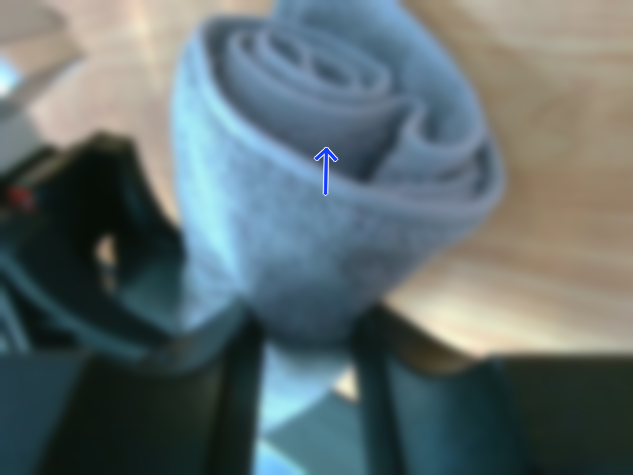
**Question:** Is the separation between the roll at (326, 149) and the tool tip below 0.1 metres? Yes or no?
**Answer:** yes

